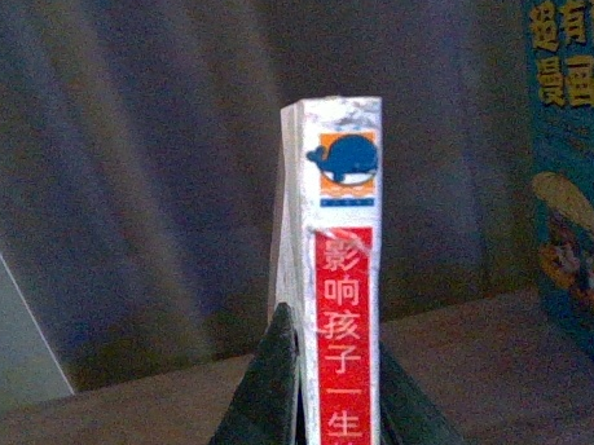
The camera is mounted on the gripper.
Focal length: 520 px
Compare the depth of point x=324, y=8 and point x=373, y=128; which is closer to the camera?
point x=373, y=128
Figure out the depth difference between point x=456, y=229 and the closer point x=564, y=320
roughly 5.9 inches
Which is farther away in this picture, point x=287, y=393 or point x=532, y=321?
point x=532, y=321
